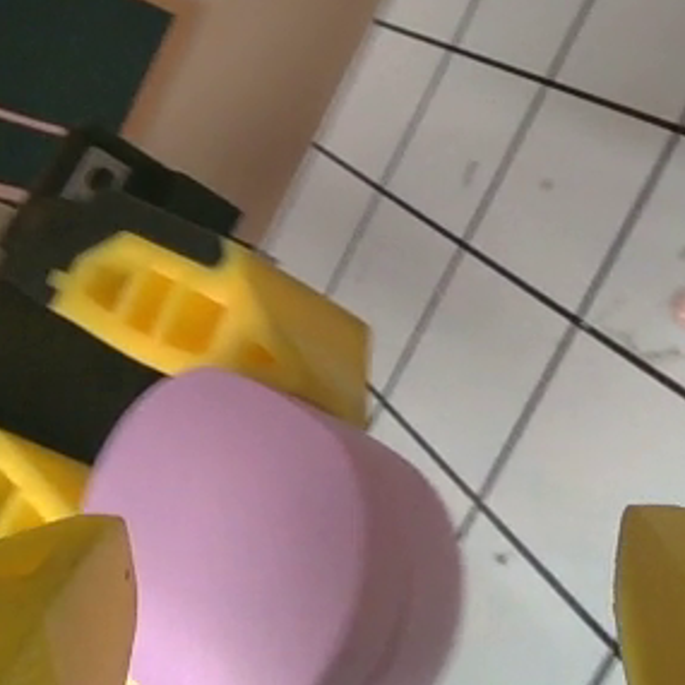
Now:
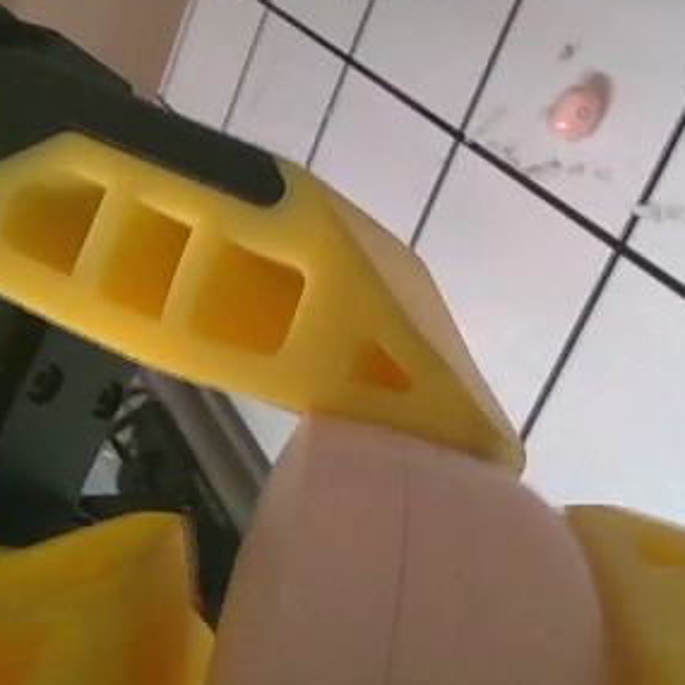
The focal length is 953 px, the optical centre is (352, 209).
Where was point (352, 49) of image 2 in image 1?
[466, 235]
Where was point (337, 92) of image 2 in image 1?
[450, 272]
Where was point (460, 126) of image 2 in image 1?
[577, 312]
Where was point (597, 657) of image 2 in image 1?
on the gripper
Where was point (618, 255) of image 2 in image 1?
out of view
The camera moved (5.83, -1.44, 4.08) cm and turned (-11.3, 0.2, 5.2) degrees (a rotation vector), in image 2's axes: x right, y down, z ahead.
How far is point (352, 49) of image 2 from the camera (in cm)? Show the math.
In image 1: (466, 235)
Lens distortion: small
Without the rotation = (466, 235) rotated by (11.3, -0.2, -5.2) degrees = (458, 35)
Parallax in x = 458 - 352 = 106 px
Pixels from centre = 458 - 352 = 106 px
Depth = (focal length · move right - pixels from centre · move ahead) / parallax = (953 · 5.83 - 106 · 4.08) / 106 = (5555.99 - 432.48) / 106 = 5123.51 / 106 = 48.3 cm
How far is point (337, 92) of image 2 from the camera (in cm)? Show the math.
In image 1: (450, 272)
Lens distortion: small
Without the rotation = (450, 272) rotated by (11.3, -0.2, -5.2) degrees = (444, 74)
Parallax in x = 444 - 337 = 107 px
Pixels from centre = 444 - 352 = 92 px
Depth = (focal length · move right - pixels from centre · move ahead) / parallax = (953 · 5.83 - 92 · 4.08) / 107 = (5555.99 - 375.36) / 107 = 5180.63 / 107 = 48.4 cm
